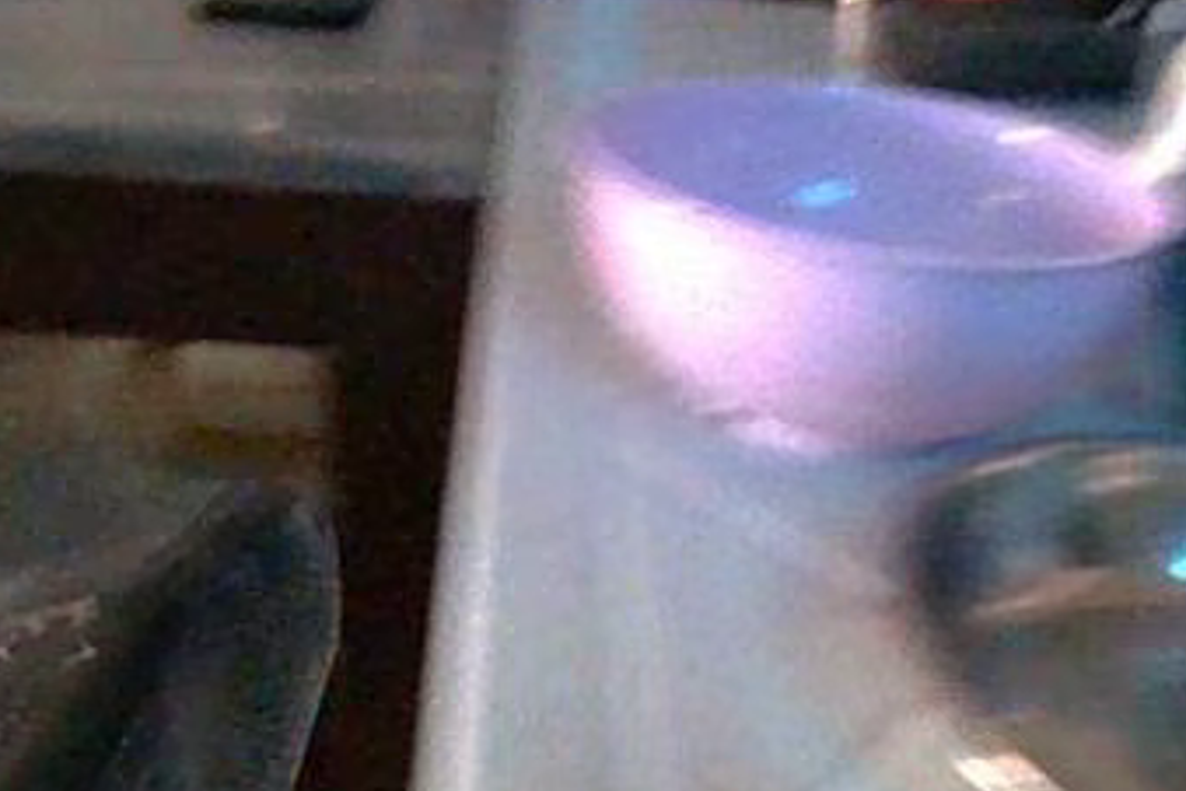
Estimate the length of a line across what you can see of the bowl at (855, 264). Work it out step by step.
Real size ≈ 12.1 cm
Endpoints: (586, 264), (1156, 264)
Apparent size = 1156 - 586 = 570 px
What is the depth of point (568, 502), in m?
0.305
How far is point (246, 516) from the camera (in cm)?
8.8
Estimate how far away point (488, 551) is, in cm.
28.9
